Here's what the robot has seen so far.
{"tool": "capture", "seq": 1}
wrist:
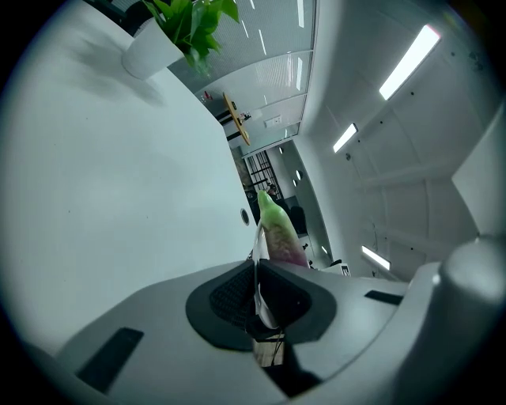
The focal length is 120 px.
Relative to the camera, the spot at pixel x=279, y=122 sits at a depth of 2.88 m.
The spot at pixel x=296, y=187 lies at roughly 4.22 m from the camera.
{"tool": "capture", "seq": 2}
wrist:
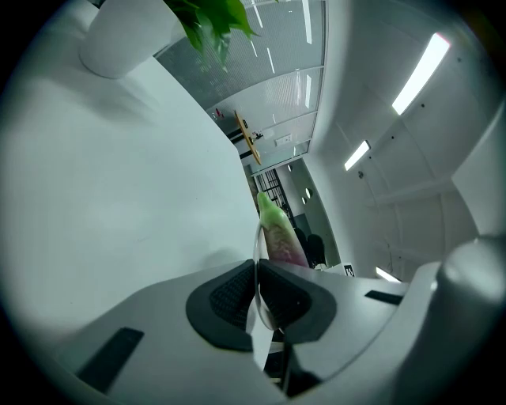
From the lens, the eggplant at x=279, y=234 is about 0.12 m away.
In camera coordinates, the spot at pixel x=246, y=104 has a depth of 1.65 m.
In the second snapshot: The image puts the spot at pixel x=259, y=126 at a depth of 2.23 m.
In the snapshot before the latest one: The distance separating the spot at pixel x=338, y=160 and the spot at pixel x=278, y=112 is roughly 2.35 m.
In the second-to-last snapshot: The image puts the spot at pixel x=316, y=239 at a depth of 4.18 m.
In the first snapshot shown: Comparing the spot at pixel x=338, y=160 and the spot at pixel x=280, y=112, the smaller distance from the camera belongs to the spot at pixel x=280, y=112.
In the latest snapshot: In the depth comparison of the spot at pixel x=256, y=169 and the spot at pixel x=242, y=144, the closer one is the spot at pixel x=242, y=144.
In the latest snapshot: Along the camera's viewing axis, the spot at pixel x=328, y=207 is 3.58 m out.
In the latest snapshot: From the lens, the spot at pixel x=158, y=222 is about 0.09 m away.
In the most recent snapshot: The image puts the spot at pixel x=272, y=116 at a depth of 2.06 m.
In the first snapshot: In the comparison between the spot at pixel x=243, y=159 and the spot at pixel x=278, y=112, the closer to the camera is the spot at pixel x=278, y=112.
